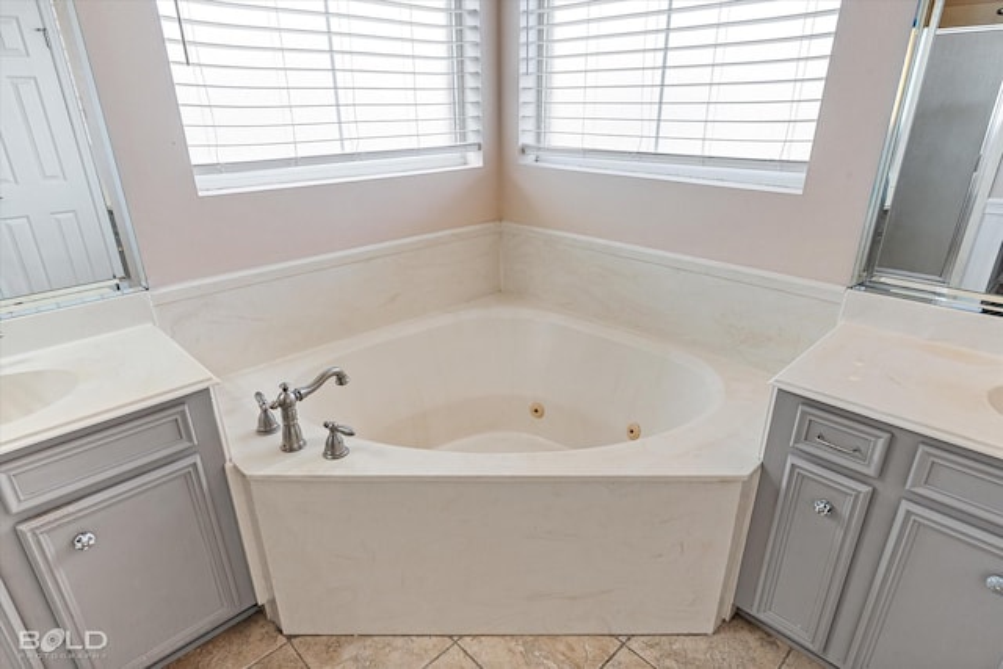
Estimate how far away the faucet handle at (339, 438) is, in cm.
143.3
